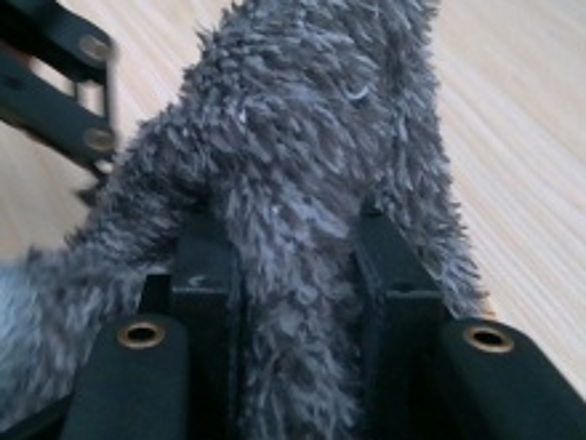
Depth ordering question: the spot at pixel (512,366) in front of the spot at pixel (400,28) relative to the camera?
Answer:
Yep.
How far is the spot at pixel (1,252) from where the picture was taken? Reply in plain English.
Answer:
I'd estimate 22.4 centimeters.
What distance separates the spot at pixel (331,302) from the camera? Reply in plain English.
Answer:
Depth: 8.2 centimeters.
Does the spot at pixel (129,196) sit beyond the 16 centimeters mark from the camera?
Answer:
Nope.
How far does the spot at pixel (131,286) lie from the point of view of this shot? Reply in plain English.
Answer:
I'd estimate 8.8 centimeters.
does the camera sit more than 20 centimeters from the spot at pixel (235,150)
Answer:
Nope.
